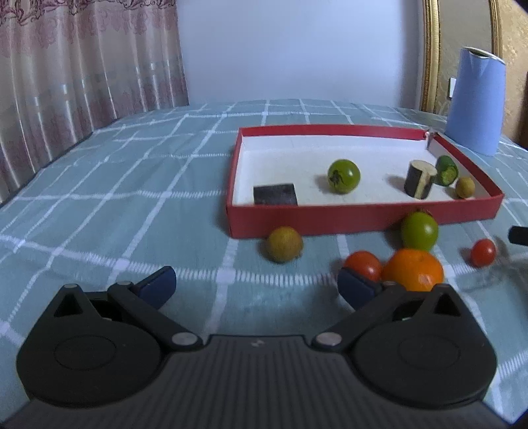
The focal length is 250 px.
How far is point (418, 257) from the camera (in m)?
0.130
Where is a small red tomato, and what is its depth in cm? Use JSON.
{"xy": [363, 262], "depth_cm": 14.5}
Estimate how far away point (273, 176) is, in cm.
27.6
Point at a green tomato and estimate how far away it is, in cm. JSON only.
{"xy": [343, 173], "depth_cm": 22.5}
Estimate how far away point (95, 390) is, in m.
0.034
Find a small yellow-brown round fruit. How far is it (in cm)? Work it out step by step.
Pixel: (284, 245)
Edges: (266, 250), (302, 238)
Size in the image = √((302 − 266)² + (250 − 238)²) = 38 px
Real size ≈ 2.6 cm
Distance = focal length × real size ÷ size in the image = 250 × 2.6 ÷ 38 = 17.1 cm
